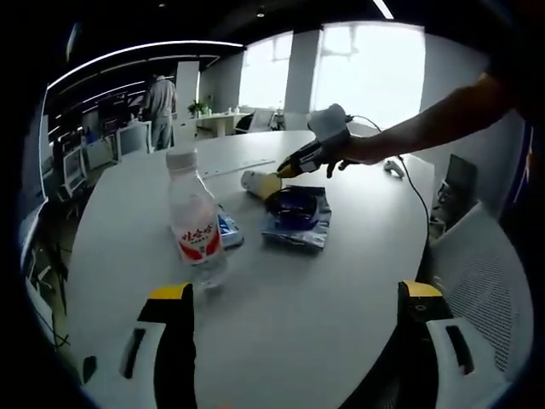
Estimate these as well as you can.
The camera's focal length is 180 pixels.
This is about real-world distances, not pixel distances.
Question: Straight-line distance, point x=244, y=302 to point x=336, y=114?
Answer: 13 inches

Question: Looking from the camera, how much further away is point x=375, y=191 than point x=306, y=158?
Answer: 7 inches

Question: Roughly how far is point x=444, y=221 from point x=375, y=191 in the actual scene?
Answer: 70 inches

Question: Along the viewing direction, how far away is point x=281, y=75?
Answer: 112 inches

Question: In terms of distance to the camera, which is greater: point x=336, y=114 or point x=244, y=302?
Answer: Point x=336, y=114

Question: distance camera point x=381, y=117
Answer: 79 inches

